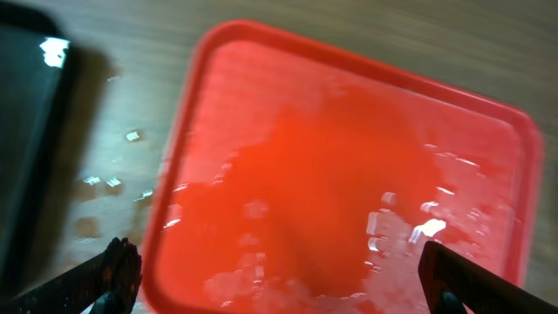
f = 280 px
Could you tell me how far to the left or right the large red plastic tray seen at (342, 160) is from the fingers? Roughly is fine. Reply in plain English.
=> Maybe 67 mm right.
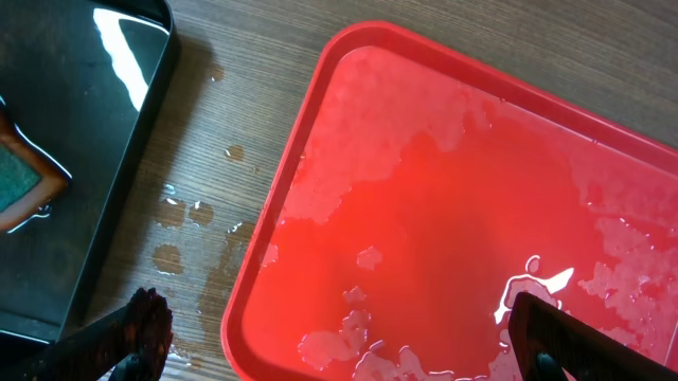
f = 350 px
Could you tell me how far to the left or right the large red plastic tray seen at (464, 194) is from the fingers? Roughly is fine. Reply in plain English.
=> Maybe 106 mm right.
